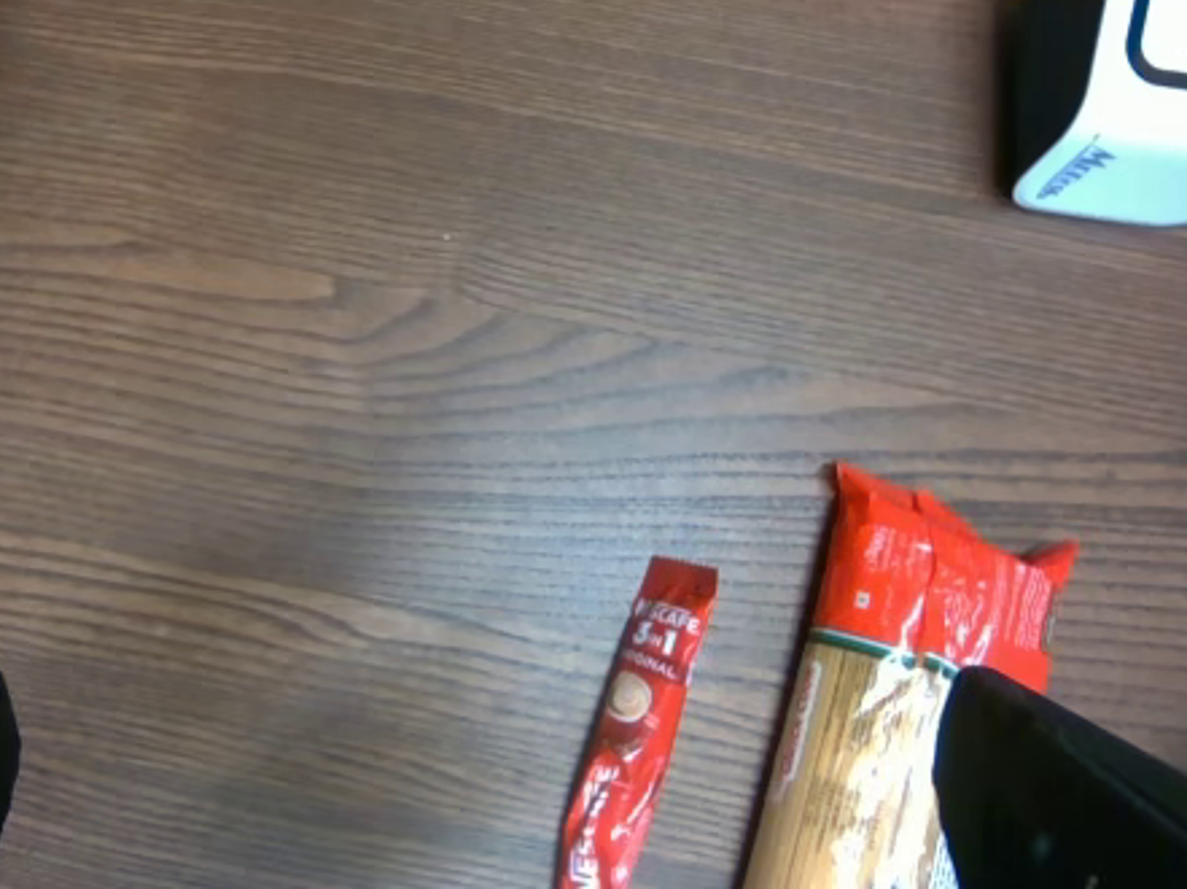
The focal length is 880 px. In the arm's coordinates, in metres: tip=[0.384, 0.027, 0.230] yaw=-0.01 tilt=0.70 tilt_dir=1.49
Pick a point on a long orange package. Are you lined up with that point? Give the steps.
Long orange package: pixel (606, 825)
Going straight down, the gripper lands at: (419, 653)
Offset right in the picture ≈ 0.067 m
Offset up in the picture ≈ -0.057 m
Picture right, in the arm's axes = (cos(yaw), sin(yaw)) = (cos(-0.01), sin(-0.01)) = (1.000, -0.010)
Picture up, in the arm's axes = (-sin(yaw), cos(yaw)) = (0.010, 1.000)
Move = offset right · picture right + offset up · picture up = 0.067 · (1.000, -0.010) + (-0.057) · (0.010, 1.000) = (0.066, -0.058) m
New position = tip + move = (0.384, 0.027) + (0.066, -0.058) = (0.450, -0.031) m
Length of the move = √(0.066² + (-0.058)²) = 0.088 m
Lined up (within 0.02 m)? 0.088 ≥ 0.02, so no
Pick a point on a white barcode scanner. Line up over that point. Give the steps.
White barcode scanner: pixel (1169, 49)
Going straight down, the gripper lands at: (419, 653)
Offset right in the picture ≈ 0.270 m
Offset up in the picture ≈ 0.219 m
Picture right, in the arm's axes = (cos(yaw), sin(yaw)) = (cos(-0.01), sin(-0.01)) = (1.000, -0.010)
Picture up, in the arm's axes = (-sin(yaw), cos(yaw)) = (0.010, 1.000)
Move = offset right · picture right + offset up · picture up = 0.270 · (1.000, -0.010) + 0.219 · (0.010, 1.000) = (0.272, 0.216) m
New position = tip + move = (0.384, 0.027) + (0.272, 0.216) = (0.656, 0.243) m
Length of the move = √(0.272² + 0.216²) = 0.347 m
Already lined up (within 0.02 m)? 0.347 ≥ 0.02, so no
